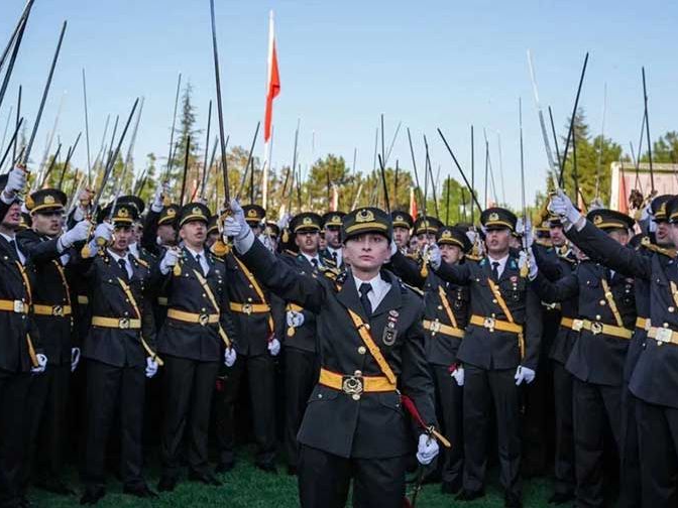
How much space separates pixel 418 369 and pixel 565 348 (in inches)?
136

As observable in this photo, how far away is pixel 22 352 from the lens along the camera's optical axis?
6.12 m

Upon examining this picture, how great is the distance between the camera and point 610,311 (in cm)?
710

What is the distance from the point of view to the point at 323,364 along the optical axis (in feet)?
15.1

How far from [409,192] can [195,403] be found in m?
17.9

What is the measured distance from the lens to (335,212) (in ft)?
33.6

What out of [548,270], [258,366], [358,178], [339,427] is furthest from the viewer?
[358,178]

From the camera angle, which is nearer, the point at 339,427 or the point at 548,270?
the point at 339,427

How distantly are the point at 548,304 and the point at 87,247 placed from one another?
486 centimetres

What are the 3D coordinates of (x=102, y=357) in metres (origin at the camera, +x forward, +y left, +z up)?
(7.01, 2.23, -0.97)

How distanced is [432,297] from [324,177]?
1701cm

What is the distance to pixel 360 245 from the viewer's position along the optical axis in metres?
4.69

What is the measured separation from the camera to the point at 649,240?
7034 mm

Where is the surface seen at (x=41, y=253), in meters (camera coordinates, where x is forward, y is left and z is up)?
(6.60, 2.64, 0.00)

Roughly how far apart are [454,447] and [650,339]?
2.84 meters

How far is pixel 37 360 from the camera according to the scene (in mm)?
6288

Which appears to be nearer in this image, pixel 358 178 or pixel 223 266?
pixel 223 266

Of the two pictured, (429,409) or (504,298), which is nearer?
(429,409)

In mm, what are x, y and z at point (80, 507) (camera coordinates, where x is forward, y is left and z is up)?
(6749, 2345, -2300)

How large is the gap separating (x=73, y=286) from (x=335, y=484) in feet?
14.2

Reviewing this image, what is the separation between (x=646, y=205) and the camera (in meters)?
7.52

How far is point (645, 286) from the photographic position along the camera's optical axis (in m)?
6.39

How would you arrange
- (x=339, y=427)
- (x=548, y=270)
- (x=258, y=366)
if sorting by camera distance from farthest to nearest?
(x=258, y=366) > (x=548, y=270) > (x=339, y=427)
